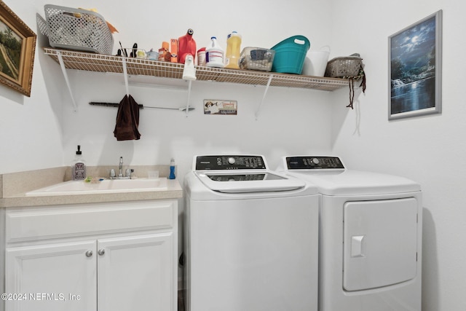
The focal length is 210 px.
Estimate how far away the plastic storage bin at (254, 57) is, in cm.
167.3
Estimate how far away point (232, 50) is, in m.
1.705
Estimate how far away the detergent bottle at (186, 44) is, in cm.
160.9
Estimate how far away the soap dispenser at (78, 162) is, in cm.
162.8
